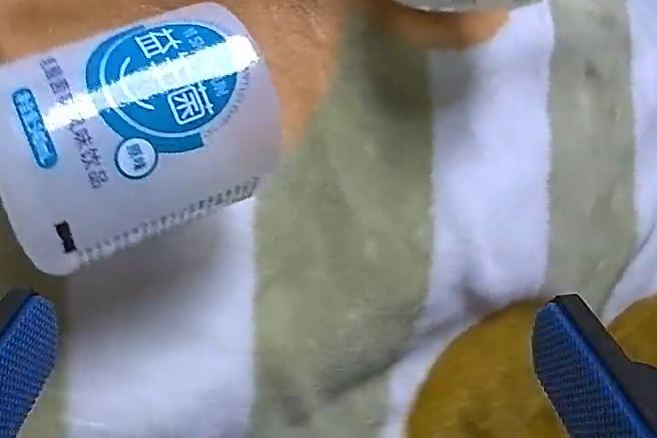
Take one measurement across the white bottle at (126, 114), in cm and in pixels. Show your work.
Actual span: about 4.7 cm
Edges: (97, 36), (169, 227)
Span in pixels = sqrt((169 - 97)^2 + (227 - 36)^2) = 204 px
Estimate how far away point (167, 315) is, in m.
0.199
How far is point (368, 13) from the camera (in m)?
0.240
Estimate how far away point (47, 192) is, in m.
0.123
